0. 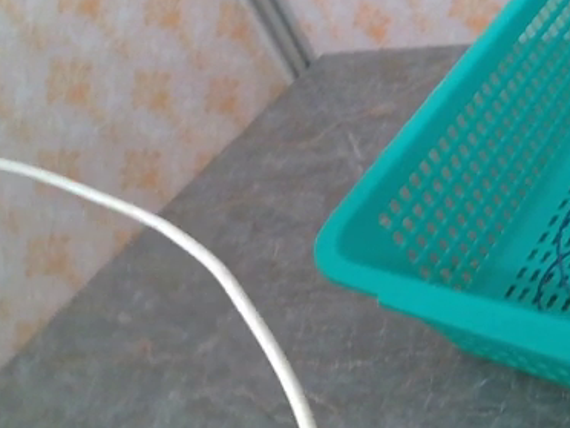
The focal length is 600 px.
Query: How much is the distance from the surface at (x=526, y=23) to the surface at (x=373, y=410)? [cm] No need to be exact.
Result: 27 centimeters.
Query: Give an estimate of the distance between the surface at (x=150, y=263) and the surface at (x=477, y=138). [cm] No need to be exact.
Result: 37 centimeters.
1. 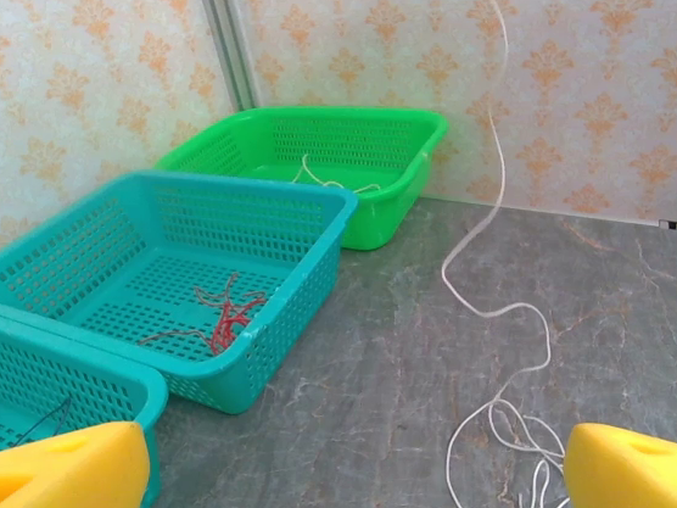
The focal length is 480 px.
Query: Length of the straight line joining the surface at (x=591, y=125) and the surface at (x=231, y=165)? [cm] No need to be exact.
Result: 53 centimeters.
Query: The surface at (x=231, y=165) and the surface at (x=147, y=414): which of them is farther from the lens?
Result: The surface at (x=231, y=165).
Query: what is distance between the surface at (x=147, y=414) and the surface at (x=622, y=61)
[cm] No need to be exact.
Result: 61 centimeters.
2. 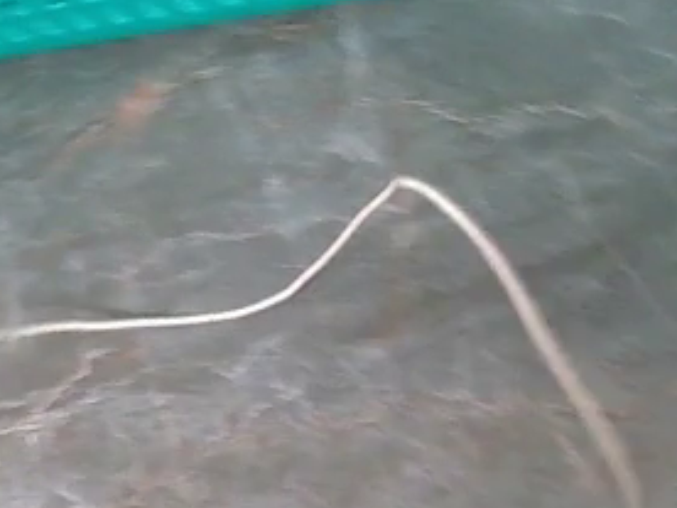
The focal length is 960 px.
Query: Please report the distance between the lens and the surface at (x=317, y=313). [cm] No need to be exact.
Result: 22 centimeters.
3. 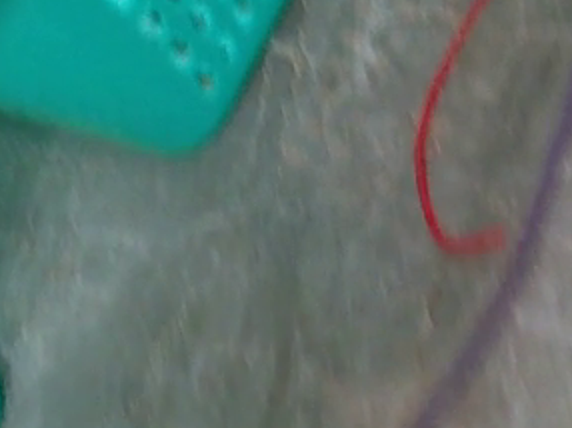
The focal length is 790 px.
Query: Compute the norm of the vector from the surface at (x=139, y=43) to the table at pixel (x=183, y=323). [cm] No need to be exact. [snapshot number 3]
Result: 7 centimeters.
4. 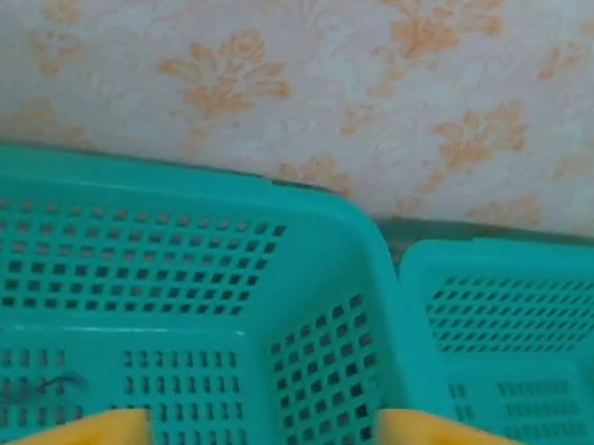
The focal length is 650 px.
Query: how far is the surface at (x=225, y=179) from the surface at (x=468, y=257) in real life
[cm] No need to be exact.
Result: 15 centimeters.
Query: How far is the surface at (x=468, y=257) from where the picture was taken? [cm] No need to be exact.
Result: 37 centimeters.
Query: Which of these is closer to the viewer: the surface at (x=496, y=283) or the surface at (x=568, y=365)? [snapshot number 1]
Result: The surface at (x=568, y=365).
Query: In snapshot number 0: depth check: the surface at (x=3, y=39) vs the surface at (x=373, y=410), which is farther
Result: The surface at (x=3, y=39).
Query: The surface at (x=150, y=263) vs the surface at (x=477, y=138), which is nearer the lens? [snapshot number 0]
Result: The surface at (x=477, y=138).
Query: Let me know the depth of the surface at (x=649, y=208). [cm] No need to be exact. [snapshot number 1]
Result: 62 centimeters.
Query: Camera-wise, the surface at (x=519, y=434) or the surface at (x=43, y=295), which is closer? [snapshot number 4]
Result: The surface at (x=43, y=295).
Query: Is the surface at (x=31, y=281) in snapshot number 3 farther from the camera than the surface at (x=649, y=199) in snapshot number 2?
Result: Yes.
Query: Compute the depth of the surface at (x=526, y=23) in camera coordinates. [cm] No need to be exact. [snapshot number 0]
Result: 39 centimeters.
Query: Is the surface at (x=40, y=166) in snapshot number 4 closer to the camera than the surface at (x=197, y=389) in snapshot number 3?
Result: No.
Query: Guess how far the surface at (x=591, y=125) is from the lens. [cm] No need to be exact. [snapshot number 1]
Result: 60 centimeters.
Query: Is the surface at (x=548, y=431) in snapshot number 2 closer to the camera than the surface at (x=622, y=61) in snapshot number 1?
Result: Yes.
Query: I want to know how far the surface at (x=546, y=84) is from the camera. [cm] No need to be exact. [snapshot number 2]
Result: 23 centimeters.
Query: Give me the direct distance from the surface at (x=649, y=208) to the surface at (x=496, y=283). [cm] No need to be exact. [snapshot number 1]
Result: 28 centimeters.
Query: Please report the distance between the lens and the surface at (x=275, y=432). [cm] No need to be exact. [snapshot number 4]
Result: 36 centimeters.
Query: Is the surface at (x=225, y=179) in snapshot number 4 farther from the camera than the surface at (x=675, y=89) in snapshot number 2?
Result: Yes.
